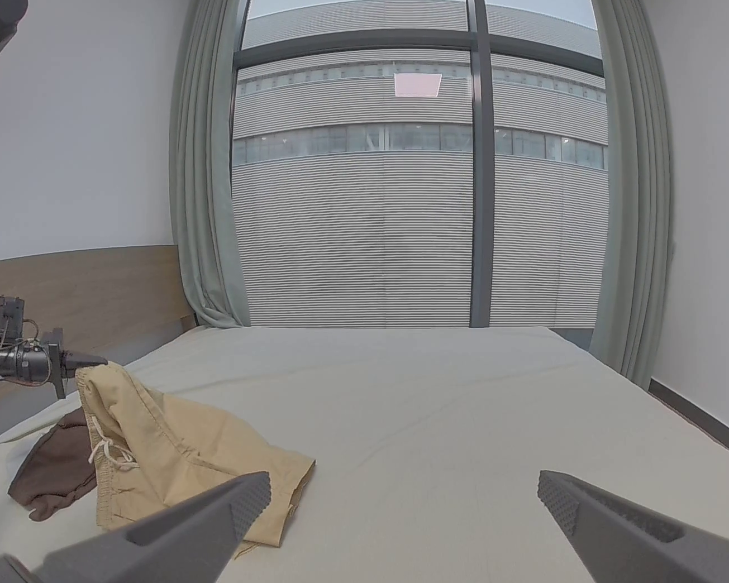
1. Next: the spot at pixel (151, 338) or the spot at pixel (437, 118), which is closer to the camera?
spot at pixel (151, 338)
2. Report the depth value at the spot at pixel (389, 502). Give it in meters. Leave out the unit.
0.39
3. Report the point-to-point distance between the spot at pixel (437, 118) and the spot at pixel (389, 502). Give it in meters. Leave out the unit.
1.69
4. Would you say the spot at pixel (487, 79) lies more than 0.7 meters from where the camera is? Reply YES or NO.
YES
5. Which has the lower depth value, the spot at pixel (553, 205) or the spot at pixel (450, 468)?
spot at pixel (450, 468)
